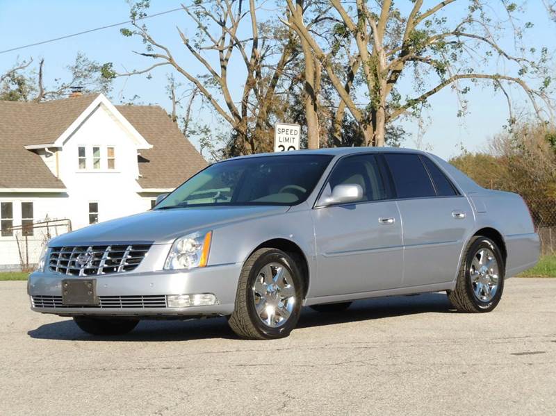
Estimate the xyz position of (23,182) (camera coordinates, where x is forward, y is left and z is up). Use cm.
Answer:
(4244, 1002, 98)

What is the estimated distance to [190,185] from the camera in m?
10.8

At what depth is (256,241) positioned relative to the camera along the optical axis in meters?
8.85

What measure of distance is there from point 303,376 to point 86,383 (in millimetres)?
1419

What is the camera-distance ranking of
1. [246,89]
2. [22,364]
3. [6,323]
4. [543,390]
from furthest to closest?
[246,89] → [6,323] → [22,364] → [543,390]

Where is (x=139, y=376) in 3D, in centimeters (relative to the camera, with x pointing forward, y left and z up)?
(725, 93, -113)

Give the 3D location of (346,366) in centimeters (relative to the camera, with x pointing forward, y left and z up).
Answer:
(749, -48, -110)

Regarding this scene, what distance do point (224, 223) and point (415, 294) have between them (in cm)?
250

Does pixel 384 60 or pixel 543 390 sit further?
pixel 384 60

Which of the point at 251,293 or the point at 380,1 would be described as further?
the point at 380,1

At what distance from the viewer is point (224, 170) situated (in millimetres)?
10742

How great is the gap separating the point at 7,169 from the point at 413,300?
106 ft

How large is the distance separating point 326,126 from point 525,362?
36.4m

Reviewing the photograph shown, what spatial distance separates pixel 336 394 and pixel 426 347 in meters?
2.04

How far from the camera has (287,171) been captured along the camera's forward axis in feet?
33.1

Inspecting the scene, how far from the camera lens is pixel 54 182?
143ft

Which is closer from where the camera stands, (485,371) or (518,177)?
(485,371)

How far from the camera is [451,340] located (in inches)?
344

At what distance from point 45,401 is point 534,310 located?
6.11 metres

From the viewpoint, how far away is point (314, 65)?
3844cm

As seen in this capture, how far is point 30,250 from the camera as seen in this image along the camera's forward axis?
40656mm

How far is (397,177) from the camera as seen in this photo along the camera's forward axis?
10.5 metres

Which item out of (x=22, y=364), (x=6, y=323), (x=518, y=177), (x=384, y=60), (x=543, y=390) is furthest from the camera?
(x=518, y=177)
